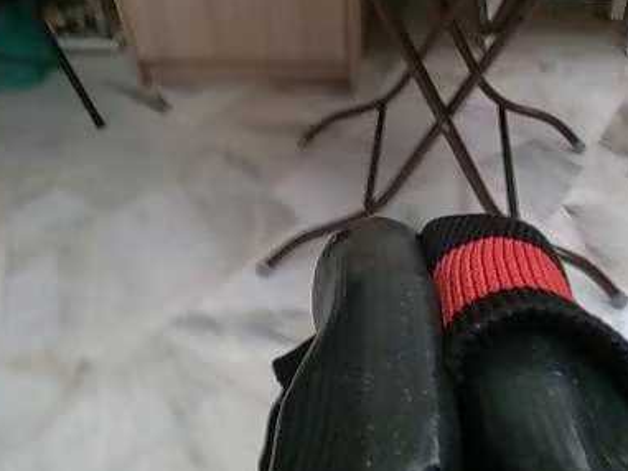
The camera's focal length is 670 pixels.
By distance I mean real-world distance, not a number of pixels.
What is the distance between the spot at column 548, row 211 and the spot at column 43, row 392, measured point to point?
Approximately 0.91 m
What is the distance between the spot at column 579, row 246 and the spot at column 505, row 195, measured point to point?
Approximately 0.19 m
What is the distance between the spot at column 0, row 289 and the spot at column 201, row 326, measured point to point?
Approximately 0.37 m
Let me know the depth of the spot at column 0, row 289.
Approximately 1.20 m
